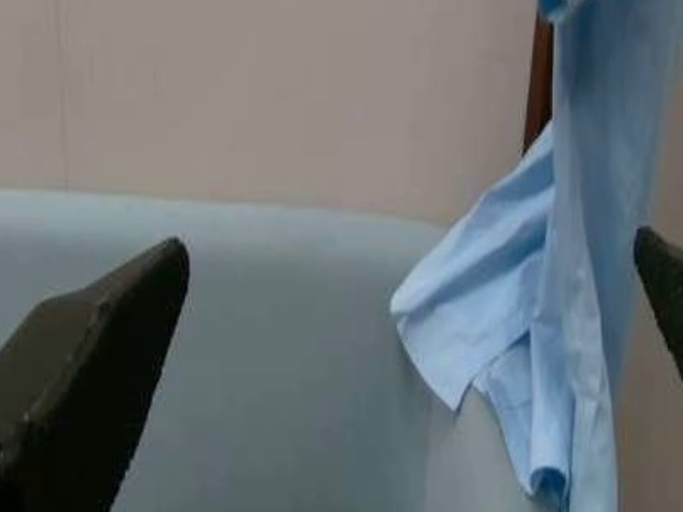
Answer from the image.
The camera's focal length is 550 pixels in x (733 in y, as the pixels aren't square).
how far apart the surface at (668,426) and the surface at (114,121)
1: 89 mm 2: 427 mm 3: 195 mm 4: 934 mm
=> 4
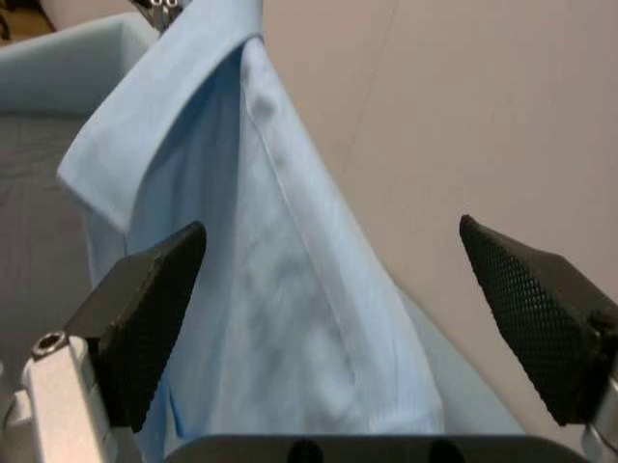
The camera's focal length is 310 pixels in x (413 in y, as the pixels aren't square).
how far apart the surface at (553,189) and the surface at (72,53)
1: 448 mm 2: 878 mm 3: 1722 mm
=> 3
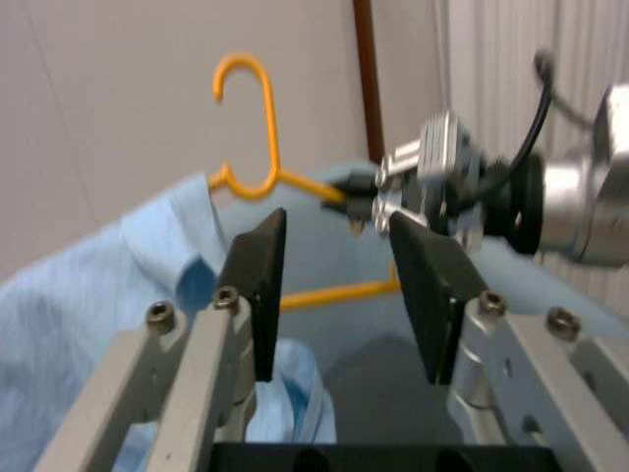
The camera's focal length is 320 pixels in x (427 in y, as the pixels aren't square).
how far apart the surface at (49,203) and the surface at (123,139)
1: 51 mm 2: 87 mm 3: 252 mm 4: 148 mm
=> 4
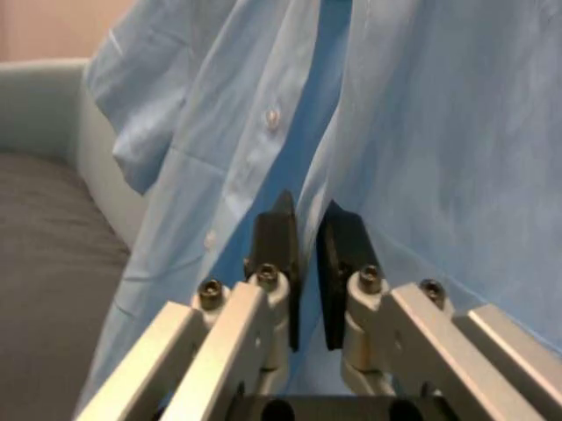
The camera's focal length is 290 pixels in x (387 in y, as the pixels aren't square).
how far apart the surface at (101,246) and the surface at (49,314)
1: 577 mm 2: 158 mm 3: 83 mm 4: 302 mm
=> 4
